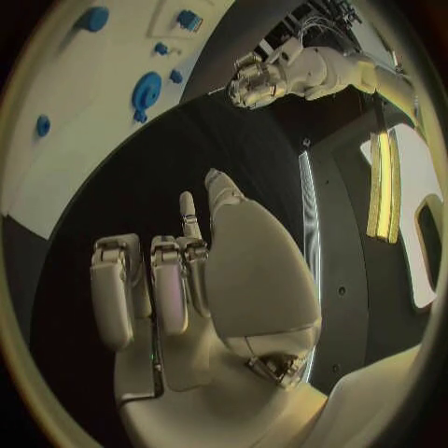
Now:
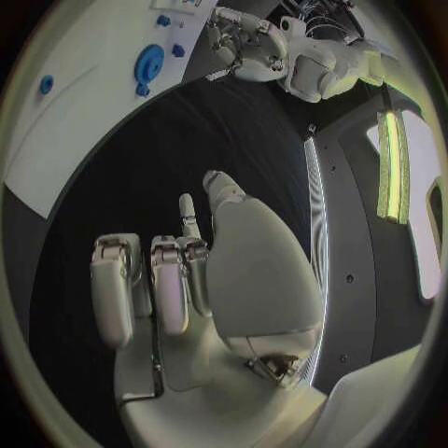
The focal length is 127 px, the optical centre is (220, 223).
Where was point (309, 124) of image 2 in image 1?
[303, 138]
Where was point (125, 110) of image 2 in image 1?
[123, 136]
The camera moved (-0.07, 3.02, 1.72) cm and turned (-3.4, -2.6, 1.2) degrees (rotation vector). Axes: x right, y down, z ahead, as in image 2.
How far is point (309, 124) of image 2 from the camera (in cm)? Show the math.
In image 1: (303, 138)
Lens distortion: too large to triangulate
Estimated depth ≈ 199.1 cm
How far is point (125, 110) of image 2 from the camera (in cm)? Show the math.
In image 1: (123, 136)
Lens distortion: too large to triangulate
Estimated depth ≈ 16.4 cm
